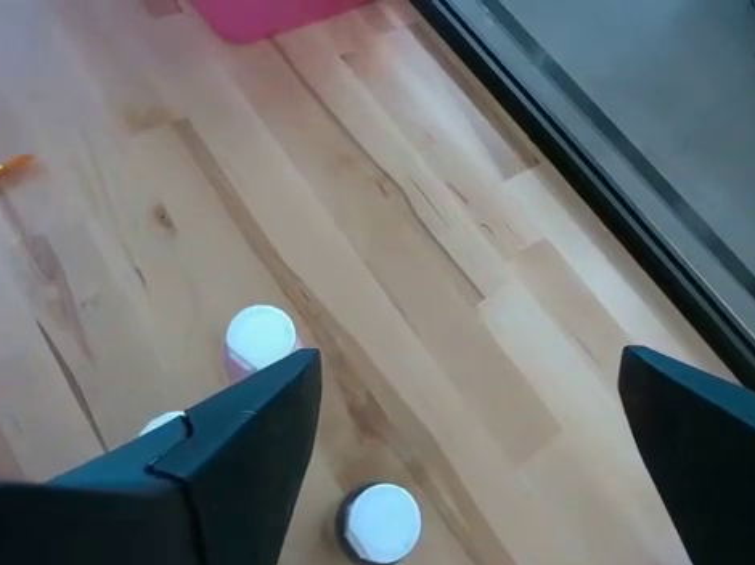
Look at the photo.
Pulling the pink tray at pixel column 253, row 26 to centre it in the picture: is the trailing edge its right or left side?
Left.
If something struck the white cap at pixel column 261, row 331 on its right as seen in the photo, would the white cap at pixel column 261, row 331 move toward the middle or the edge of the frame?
The edge.
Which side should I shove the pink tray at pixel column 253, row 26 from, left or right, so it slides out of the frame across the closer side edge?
Right.
